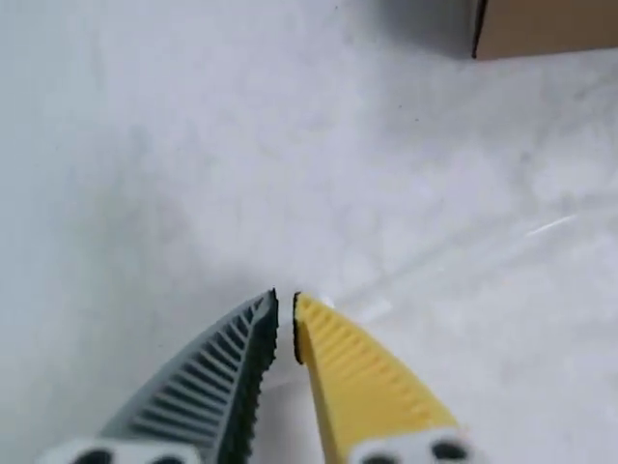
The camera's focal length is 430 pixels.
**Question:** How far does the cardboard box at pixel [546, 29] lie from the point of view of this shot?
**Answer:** 0.138 m

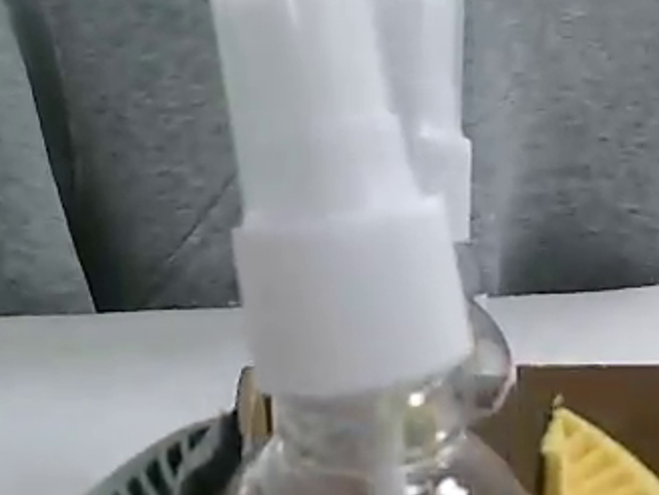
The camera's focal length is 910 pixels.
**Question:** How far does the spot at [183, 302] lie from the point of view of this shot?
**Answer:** 0.453 m

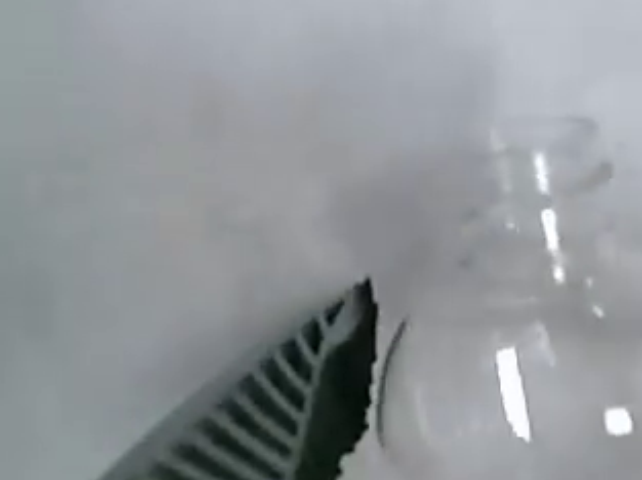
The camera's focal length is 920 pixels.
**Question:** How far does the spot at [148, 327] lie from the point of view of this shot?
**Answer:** 0.137 m

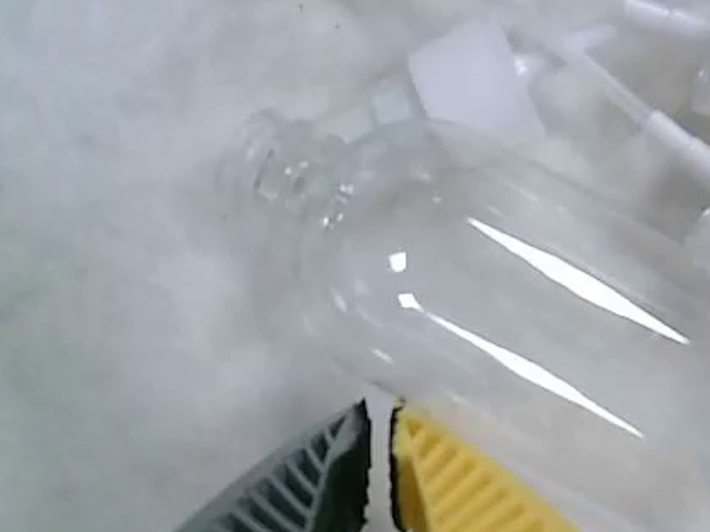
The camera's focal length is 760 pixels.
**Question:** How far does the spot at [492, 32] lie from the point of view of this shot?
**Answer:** 0.142 m

